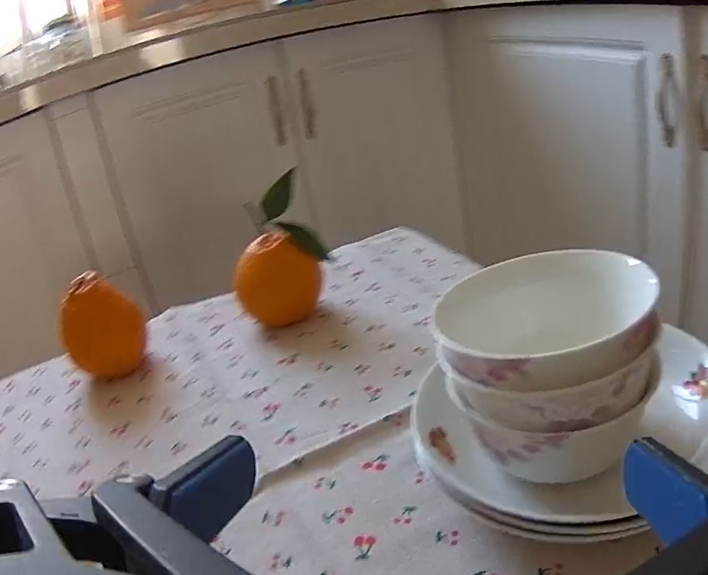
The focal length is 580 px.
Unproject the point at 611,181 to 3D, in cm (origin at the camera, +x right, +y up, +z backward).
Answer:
(43.3, 18.5, -91.2)

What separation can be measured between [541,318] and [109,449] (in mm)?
322

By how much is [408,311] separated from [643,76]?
0.572 metres

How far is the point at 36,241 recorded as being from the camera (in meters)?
0.999

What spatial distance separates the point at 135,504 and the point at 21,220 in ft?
3.524

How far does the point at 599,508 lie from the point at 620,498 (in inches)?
0.48

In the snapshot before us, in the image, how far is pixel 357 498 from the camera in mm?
319

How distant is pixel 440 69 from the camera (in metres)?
1.229

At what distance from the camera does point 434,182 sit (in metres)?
1.326

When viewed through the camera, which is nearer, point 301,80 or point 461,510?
point 461,510

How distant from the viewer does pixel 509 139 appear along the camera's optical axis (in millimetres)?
1142

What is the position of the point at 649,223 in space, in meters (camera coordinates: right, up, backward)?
(0.483, 0.109, -0.868)

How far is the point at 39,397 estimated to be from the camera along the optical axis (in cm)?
48.3

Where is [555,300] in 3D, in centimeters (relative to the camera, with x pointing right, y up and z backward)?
(10.5, -0.7, -29.3)

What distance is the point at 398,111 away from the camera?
1.225 m

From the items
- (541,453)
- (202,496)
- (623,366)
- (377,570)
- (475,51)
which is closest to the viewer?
(202,496)

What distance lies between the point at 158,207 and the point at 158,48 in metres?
0.304

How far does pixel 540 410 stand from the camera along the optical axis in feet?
0.749

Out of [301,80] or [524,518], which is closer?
[524,518]

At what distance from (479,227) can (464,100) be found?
31.4 centimetres

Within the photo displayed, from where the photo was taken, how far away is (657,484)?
111 millimetres

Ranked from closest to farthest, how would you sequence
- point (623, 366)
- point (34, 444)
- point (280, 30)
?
point (623, 366)
point (34, 444)
point (280, 30)

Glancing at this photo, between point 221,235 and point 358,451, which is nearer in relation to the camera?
point 358,451
